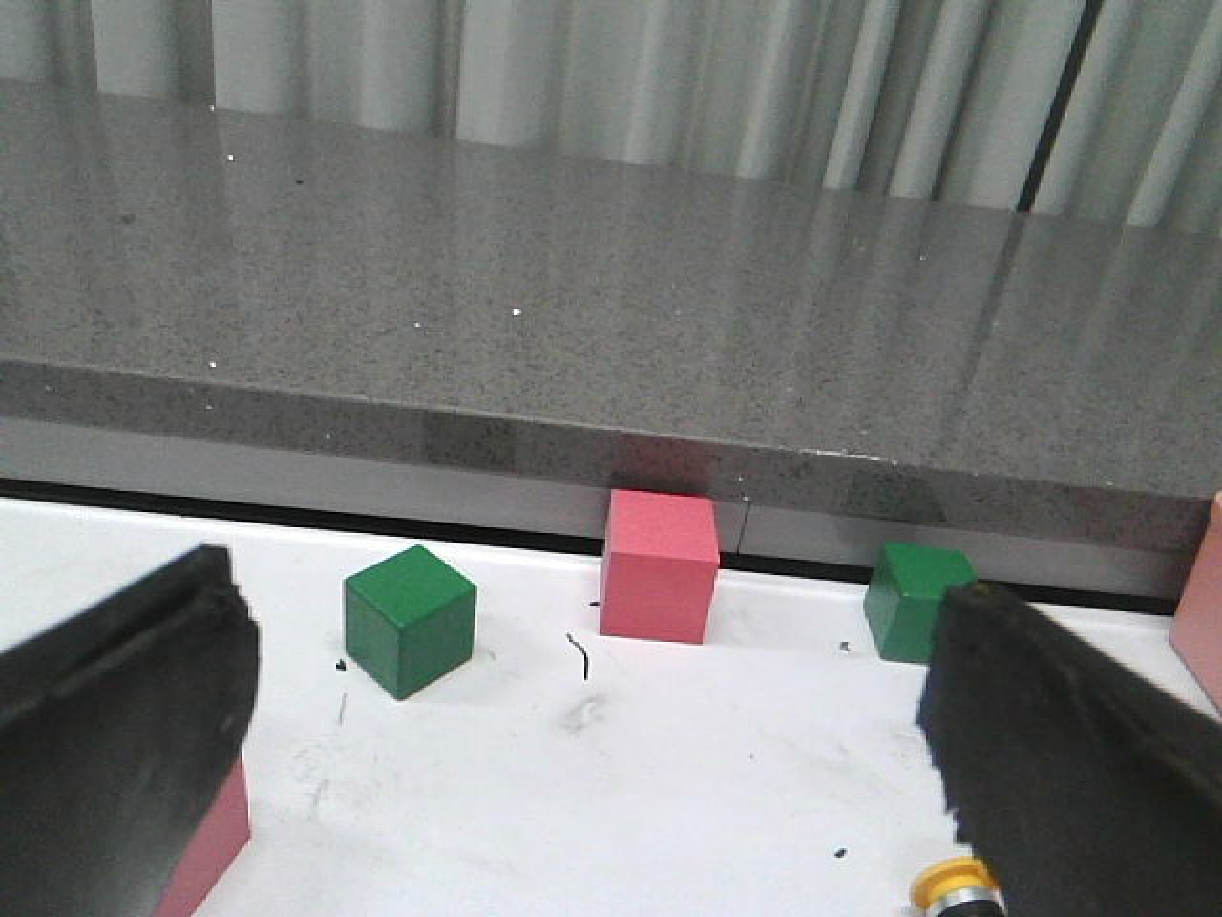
Tell me the width of the green cube at x=409, y=606 in the real world.
1: 399 millimeters
2: 130 millimeters
3: 74 millimeters
4: 228 millimeters
-> 3
Is the pink cube at x=659, y=554 small enough across to fit a 100 millimeters opening?
1: No
2: Yes
-> 2
The green cube at x=409, y=606 to the pink cube at x=659, y=554, how far?
1: 491 millimeters
2: 132 millimeters
3: 254 millimeters
-> 2
